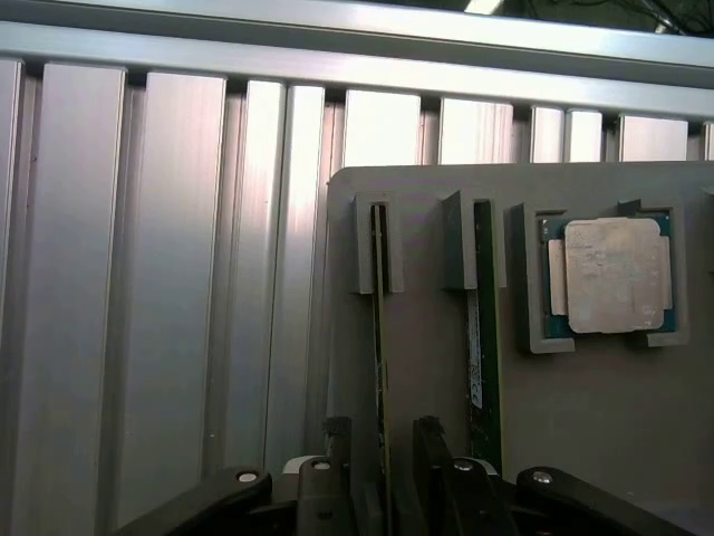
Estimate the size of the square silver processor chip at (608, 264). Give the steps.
True span: about 4.4 cm
Endpoints: (606, 218), (613, 333)
Span in the image = sqrt((613 - 606)^2 + (333 - 218)^2) = 115 px
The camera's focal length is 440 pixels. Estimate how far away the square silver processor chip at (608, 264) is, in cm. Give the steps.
Distance from the camera = focal length * true span / span in the image = 440 * 4.4 / 115 = 16.8 cm
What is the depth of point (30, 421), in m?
0.168
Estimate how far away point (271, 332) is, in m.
0.177
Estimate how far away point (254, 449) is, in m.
0.174
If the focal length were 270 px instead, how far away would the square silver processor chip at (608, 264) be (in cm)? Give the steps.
Distance from the camera = focal length * true span / span in the image = 270 * 4.4 / 115 = 10.3 cm
